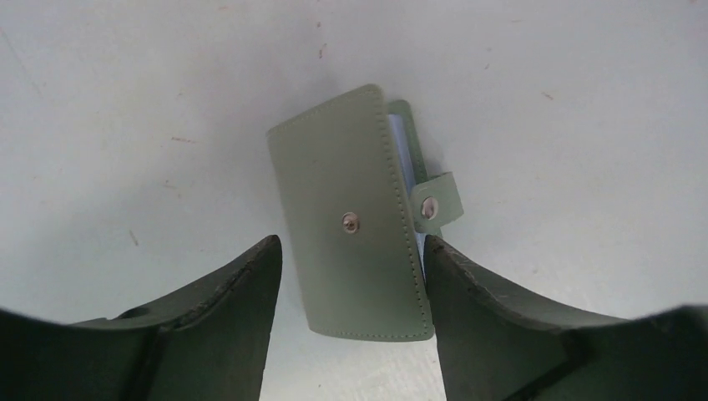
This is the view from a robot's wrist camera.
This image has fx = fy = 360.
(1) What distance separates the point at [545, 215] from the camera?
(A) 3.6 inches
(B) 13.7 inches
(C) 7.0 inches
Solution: (C)
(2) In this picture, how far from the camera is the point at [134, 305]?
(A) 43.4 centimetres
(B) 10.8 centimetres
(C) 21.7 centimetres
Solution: (C)
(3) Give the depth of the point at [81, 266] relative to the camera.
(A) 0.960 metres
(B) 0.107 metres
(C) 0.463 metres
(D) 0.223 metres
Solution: (D)
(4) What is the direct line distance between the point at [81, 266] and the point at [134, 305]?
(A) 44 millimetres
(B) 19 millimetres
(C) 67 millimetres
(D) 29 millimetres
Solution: (A)
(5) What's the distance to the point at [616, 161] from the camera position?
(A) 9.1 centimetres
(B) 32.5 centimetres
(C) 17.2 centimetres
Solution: (C)
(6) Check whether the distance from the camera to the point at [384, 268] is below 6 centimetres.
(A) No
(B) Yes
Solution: (A)
